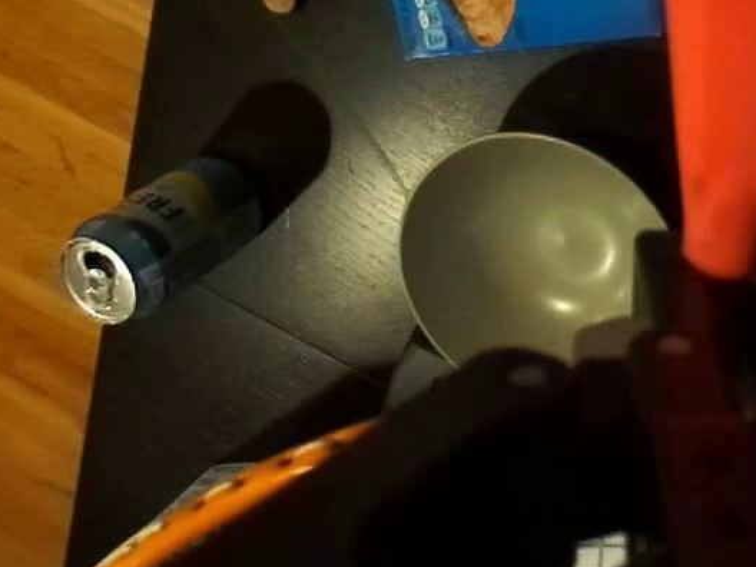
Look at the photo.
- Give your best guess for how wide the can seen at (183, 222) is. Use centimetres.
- Approximately 6.2 centimetres.
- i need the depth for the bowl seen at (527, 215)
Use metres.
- Approximately 0.598 metres.
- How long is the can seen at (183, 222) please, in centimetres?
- Approximately 12.5 centimetres.
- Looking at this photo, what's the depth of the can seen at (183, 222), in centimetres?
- Approximately 62.5 centimetres.
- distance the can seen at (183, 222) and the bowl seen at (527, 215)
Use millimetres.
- Approximately 206 millimetres.
